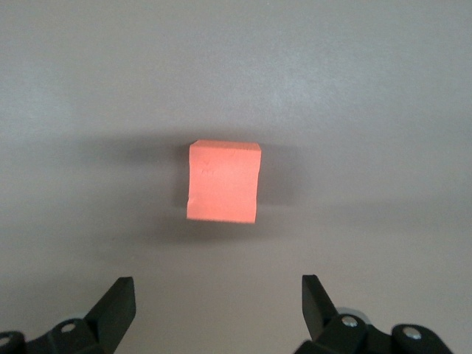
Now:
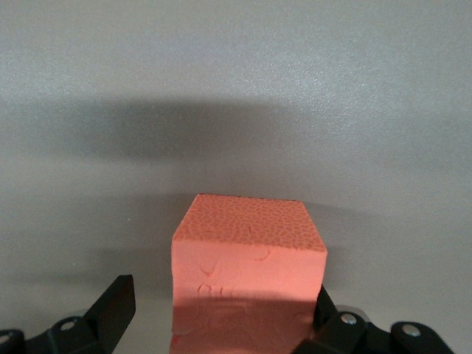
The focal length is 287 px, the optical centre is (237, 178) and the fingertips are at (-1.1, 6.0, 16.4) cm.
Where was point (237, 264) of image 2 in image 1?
[220, 159]
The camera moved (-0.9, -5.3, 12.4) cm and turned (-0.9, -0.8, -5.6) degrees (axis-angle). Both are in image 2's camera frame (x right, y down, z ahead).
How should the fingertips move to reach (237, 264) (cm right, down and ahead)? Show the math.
Same point in image 1: (220, 159)
Lens distortion: small
Without the rotation = (220, 159) rotated by (0.9, 0.8, 5.6) degrees = (226, 153)
Disparity in y = 153 − 264 = -111 px
Pixels from centre = 153 − 178 = -25 px
Depth = (focal length × move down − pixels from centre × move ahead) / disparity = (287 × (-5.3) − (-25) × 12.4) / (-111) = (-1521.1 − (-310)) / (-111) = -1211.1 / (-111) = 10.9 cm
Right of the camera = (x − centre x) × depth / focal length = (237 − 237) × 10.9 / 287 = 0.0 cm
Down from the camera = (y − centre y) × depth / focal length = (264 − 178) × 10.9 / 287 = 3.3 cm
From the fingertips = (right, down, depth) − fingertips = (0.0, 3.3, 10.9) − (-1.1, 6.0, 16.4) = (1.1, -2.7, -5.5) cm
Is that point where the fingertips would close? no
